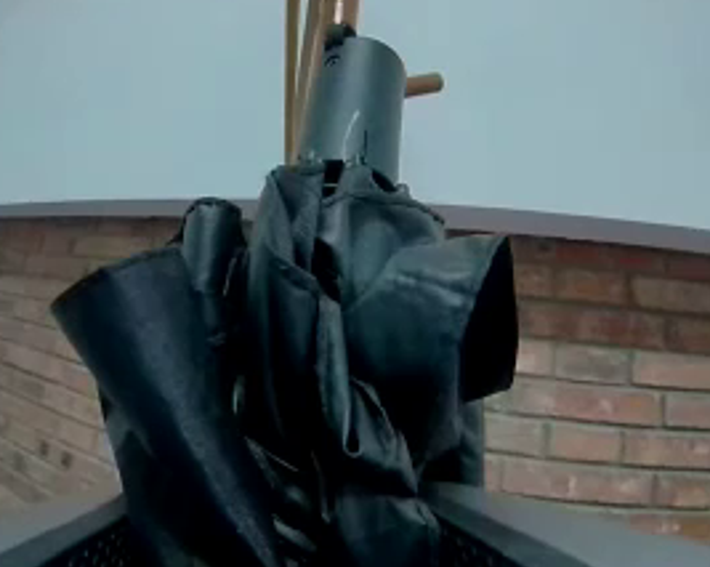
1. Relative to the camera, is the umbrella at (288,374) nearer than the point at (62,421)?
Yep
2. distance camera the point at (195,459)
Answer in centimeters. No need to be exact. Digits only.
7
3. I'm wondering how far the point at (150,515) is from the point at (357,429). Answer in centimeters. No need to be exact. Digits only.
5
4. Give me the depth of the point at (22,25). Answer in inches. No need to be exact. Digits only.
32
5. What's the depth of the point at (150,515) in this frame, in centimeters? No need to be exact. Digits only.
7
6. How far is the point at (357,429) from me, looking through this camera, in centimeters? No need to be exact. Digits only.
8
